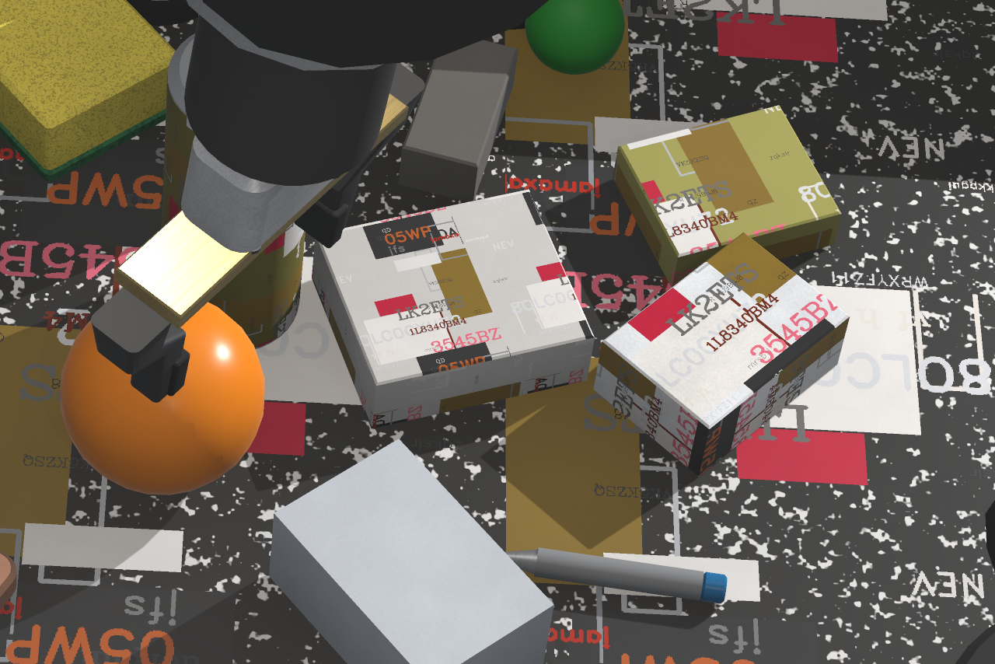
How distant is the spot at (187, 156) from the block seen at (458, 120)?
A: 0.4 ft
B: 0.5 ft

B

Work out how far the spot at (482, 295) is from the ball seen at (576, 34).
A: 0.4 ft
B: 0.9 ft

A

More than 8.6 ft between the camera and the spot at (111, 445)?
A: No
B: Yes

A

How far away does the spot at (588, 29) sit from the point where this was shot?
A: 14.4 ft
B: 5.2 ft
C: 8.6 ft
D: 24.1 ft

B

Tell me if the block seen at (458, 120) is beyond 3 ft from the camera.
A: Yes
B: No

A

